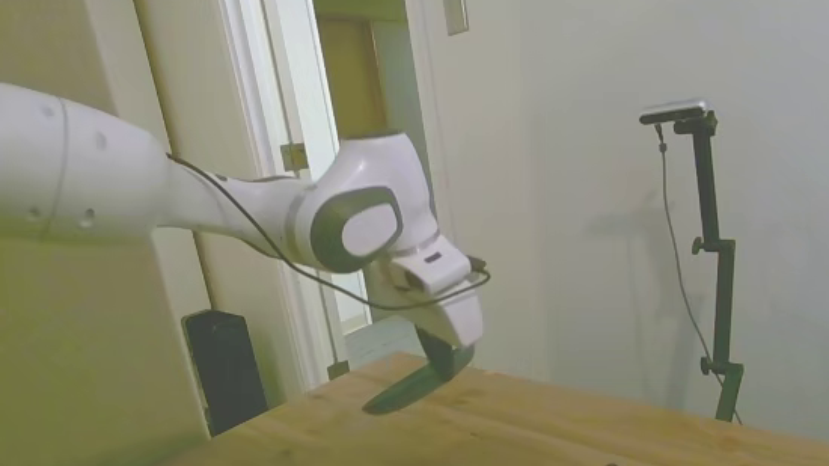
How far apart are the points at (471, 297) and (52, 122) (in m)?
0.416
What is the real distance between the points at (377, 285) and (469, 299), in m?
0.184
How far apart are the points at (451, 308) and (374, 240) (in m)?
0.119
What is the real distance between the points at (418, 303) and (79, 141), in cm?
39.9
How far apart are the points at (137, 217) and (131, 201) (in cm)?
1.6
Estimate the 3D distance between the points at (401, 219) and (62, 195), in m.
0.309
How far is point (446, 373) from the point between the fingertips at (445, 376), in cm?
1.5
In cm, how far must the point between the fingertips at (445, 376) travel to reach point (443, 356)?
4.5
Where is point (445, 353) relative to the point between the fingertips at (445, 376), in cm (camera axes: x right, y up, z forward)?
0.2, 3.5, -3.3
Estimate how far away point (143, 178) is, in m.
0.451
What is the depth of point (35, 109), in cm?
40.5
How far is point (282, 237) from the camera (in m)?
0.626
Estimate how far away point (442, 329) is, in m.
0.713
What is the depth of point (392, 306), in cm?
80.6
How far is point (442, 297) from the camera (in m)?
0.671
